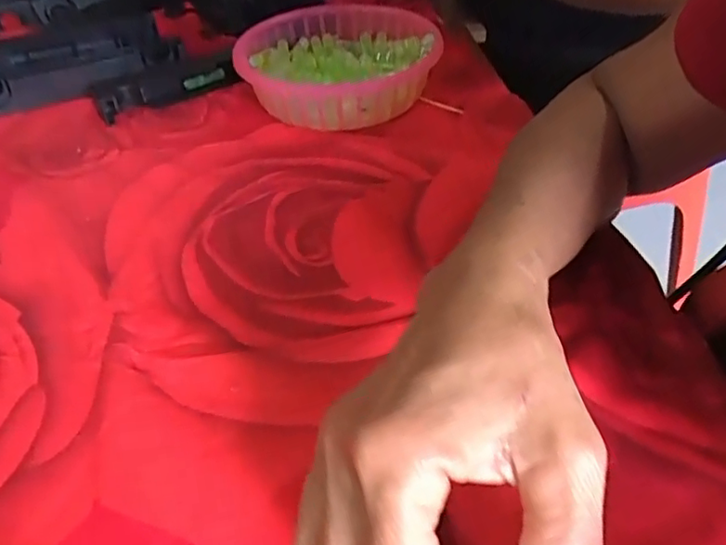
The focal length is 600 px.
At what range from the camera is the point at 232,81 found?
552 mm

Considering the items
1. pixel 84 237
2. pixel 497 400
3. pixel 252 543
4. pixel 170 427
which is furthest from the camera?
pixel 84 237

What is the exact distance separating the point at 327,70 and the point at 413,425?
14.92 inches

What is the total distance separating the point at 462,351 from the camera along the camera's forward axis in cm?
19.7

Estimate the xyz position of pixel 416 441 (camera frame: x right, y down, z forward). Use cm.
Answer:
(1.5, 4.9, 17.5)

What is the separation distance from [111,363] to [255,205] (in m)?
0.155

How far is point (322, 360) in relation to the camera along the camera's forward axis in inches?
12.26

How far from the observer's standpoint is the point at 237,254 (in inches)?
14.63

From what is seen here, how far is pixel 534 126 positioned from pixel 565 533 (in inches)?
9.75

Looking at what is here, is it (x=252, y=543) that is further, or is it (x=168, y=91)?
(x=168, y=91)

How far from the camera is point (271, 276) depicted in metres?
0.359

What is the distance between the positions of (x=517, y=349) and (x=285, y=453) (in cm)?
13.0

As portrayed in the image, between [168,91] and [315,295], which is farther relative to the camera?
[168,91]

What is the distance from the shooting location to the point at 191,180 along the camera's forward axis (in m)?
0.444

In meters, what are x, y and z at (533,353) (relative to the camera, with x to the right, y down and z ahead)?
(0.055, 0.026, 0.196)

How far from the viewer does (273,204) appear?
1.357 feet

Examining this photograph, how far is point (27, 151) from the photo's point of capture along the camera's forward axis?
46.6 centimetres

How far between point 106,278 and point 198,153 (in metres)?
0.146

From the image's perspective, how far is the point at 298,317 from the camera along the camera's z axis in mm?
337

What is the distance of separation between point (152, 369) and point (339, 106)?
241 mm

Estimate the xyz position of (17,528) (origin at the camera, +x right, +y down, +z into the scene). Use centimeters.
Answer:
(-14.5, 10.8, 25.5)

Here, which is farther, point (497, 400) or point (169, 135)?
point (169, 135)

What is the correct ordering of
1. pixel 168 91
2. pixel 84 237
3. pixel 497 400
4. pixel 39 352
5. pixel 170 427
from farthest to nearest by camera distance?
pixel 168 91 > pixel 84 237 > pixel 39 352 > pixel 170 427 > pixel 497 400
